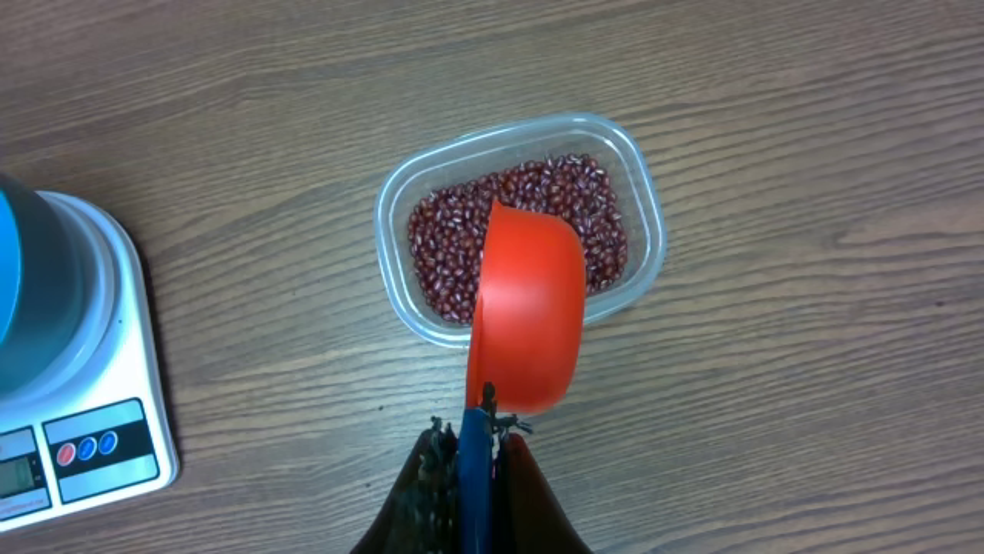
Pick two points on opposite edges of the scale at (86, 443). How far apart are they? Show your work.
Actual span ≈ 20.4 cm
Opposite edges: (89, 203), (89, 508)
Span in the image = 508 - 203 = 305 px
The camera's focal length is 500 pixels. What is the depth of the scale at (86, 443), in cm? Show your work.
Distance = focal length × actual span / span in the image = 500 × 20.4 / 305 = 33.4 cm
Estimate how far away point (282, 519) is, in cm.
33.2
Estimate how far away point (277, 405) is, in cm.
34.3
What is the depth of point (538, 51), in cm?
37.2
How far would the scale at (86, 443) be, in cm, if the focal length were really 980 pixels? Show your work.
Distance = focal length × actual span / span in the image = 980 × 20.4 / 305 = 65.5 cm
